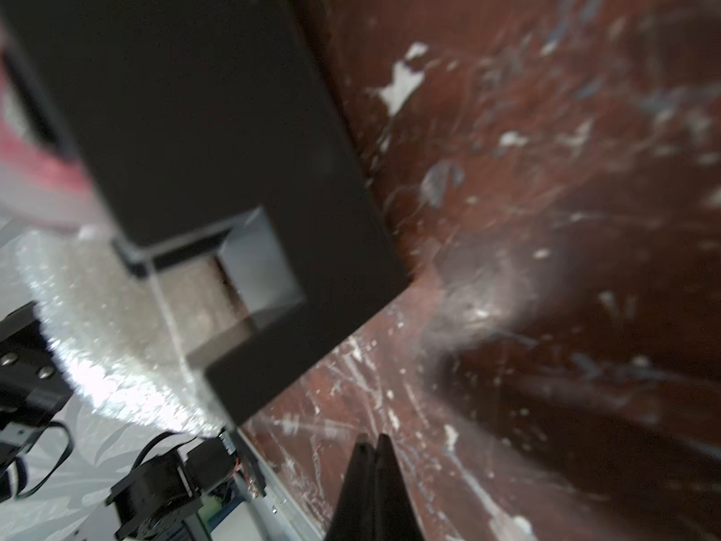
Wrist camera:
Question: How far is the tape dispenser at (x=205, y=117) to the surface at (x=601, y=405)? Reply in plain English. It may not be in the frame, in which case answer "absent".
Answer: Taking depth into account, the tape dispenser at (x=205, y=117) and the surface at (x=601, y=405) are 9.5 centimetres apart.

Question: Estimate the distance that separates the surface at (x=316, y=187) and the surface at (x=534, y=425). Reply in plain English.
Answer: The 3D distance between the surface at (x=316, y=187) and the surface at (x=534, y=425) comes to 7.7 centimetres.

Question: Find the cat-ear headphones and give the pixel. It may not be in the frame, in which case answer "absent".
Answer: absent

Question: What distance is the surface at (x=454, y=162) from the camera at? Reply in plain English.
Answer: The surface at (x=454, y=162) has a depth from the camera of 6.8 centimetres.

